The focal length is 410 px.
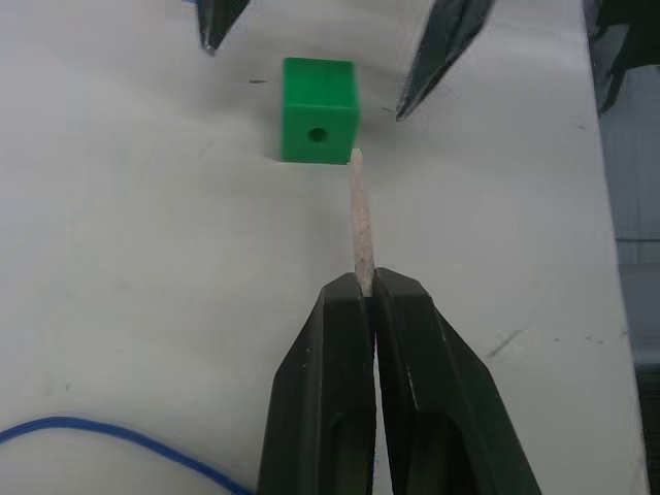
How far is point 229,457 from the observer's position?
0.108 m

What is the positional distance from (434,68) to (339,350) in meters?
0.096

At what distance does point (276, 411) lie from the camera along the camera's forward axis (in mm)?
63

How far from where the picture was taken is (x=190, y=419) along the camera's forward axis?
0.112 m

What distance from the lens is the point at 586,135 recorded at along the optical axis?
19.4cm

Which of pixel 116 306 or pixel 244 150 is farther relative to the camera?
pixel 244 150

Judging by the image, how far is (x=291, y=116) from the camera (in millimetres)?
148

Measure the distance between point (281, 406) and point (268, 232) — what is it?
9.2 centimetres

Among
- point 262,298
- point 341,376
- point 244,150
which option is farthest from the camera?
point 244,150

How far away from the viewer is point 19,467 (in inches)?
4.16

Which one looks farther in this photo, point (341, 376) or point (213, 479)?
point (213, 479)

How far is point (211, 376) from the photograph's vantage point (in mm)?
118

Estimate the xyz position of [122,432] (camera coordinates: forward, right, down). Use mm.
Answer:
(110, -57, 52)

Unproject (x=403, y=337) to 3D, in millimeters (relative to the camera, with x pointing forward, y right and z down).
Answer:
(67, 12, 15)

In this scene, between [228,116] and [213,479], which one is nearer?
[213,479]

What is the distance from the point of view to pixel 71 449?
0.108m

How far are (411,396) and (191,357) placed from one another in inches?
3.26

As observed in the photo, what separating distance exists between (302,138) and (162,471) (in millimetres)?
118

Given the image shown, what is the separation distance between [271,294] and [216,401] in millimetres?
37

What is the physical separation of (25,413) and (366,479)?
105mm

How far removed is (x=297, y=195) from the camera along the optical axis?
6.23 inches

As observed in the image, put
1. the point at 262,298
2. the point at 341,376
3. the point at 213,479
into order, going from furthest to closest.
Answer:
1. the point at 262,298
2. the point at 213,479
3. the point at 341,376

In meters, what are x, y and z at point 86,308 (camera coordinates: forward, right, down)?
(0.129, -0.079, 0.020)
